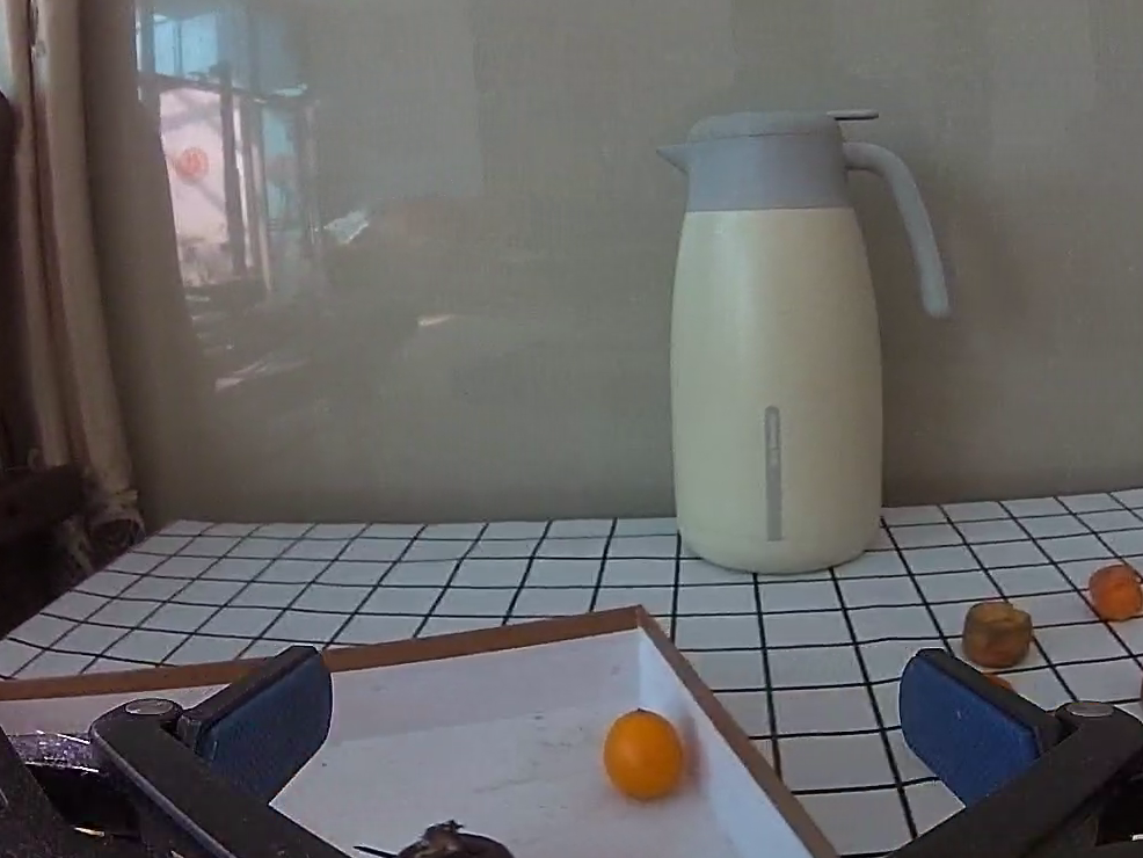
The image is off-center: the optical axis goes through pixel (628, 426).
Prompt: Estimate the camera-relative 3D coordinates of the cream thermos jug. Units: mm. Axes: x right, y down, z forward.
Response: (89, -48, 484)

